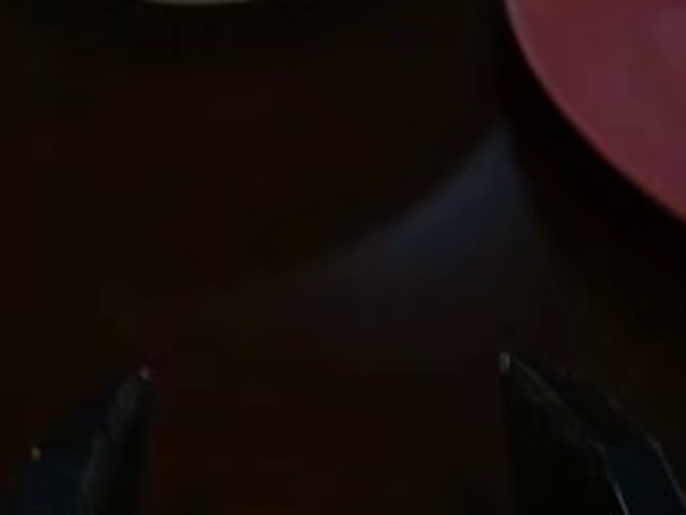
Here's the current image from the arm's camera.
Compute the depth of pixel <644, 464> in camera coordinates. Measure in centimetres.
8.3 cm
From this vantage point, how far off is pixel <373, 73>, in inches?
8.9 in
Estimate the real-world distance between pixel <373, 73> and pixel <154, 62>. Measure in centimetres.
5.8 cm
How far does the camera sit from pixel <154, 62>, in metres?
0.237 m
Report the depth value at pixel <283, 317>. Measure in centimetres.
18.8 cm
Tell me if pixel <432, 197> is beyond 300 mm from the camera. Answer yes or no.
no
